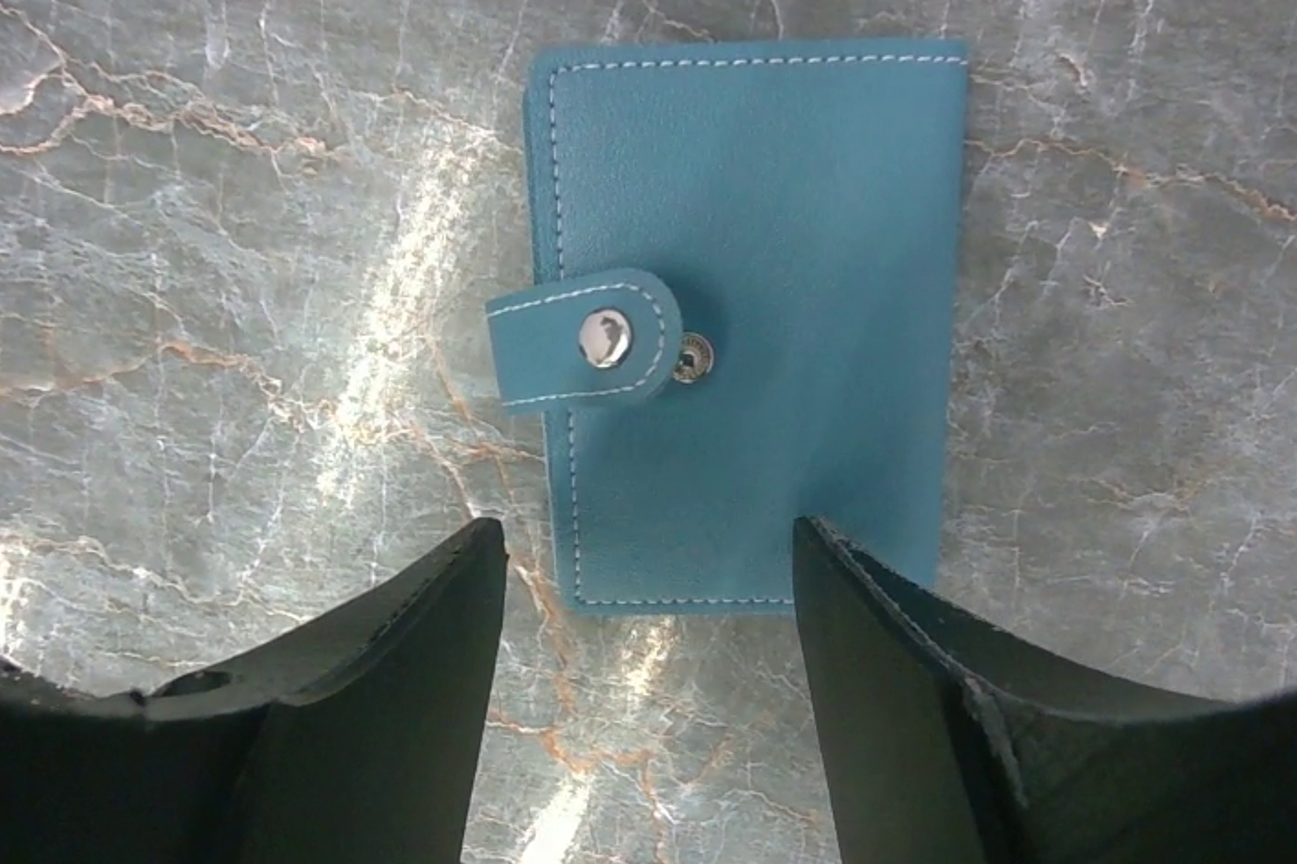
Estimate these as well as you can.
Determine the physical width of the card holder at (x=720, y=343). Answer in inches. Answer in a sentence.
A grasp on the card holder at (x=720, y=343) requires a jaw opening of about 3in.

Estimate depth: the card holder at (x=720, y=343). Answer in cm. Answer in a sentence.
In this image, the depth of the card holder at (x=720, y=343) is roughly 14cm.

